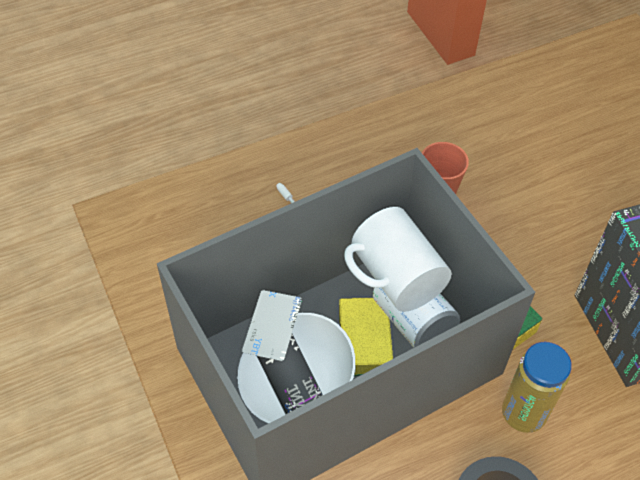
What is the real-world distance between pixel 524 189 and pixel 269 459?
0.655m

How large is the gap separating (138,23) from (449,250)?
1782 millimetres

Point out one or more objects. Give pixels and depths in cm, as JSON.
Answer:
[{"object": "card", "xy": [272, 325], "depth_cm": 114.0}, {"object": "jar", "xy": [536, 386], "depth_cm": 112.8}]

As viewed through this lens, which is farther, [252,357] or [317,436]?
[252,357]

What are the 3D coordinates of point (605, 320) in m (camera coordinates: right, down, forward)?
(0.399, 0.113, 1.284)

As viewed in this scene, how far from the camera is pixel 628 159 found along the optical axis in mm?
1512

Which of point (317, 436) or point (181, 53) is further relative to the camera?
point (181, 53)

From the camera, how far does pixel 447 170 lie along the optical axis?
56.88 inches

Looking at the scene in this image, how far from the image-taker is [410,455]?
121.6cm

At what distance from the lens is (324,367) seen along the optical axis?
49.60 inches

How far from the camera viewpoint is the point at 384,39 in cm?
272.1

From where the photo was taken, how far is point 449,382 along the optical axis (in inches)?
46.93

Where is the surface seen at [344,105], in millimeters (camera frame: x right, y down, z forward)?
(68, -376, 2569)

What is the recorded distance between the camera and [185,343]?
1.192m

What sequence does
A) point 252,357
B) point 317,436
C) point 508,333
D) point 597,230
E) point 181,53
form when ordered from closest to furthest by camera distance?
point 317,436, point 508,333, point 252,357, point 597,230, point 181,53

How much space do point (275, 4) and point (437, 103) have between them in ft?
4.460

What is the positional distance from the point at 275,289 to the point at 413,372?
0.939ft

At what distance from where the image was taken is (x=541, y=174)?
149.1 centimetres
